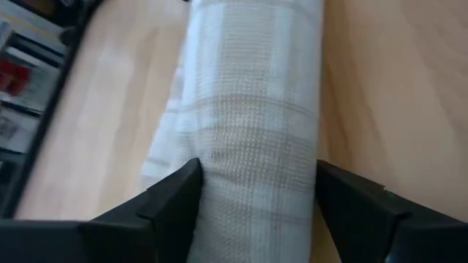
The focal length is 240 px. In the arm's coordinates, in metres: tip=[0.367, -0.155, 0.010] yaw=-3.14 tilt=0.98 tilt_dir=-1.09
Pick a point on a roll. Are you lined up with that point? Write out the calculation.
Roll: at (251, 125)
Spot straight below the gripper: (257, 175)
Offset right in the picture ~ 0.010 m (measured parallel to the ground, though from here the point appears left of the landing spot)
Offset up in the picture ~ 0.014 m
Picture right, in the arm's axes = (cos(yaw), sin(yaw)) = (cos(-3.14), sin(-3.14)) = (-1.000, -0.002)
Picture up, in the arm's axes = (-sin(yaw), cos(yaw)) = (0.002, -1.000)
Move = offset right * picture right + offset up * picture up = 0.010 * (-1.000, -0.002) + 0.014 * (0.002, -1.000) = (-0.010, -0.014) m
New position = tip + move = (0.367, -0.155) + (-0.010, -0.014) = (0.357, -0.169) m
Distance to move = sqrt((-0.010)**2 + (-0.014)**2) = 0.017 m
Lined up (within 0.02 m)? 0.017 < 0.02, so yes
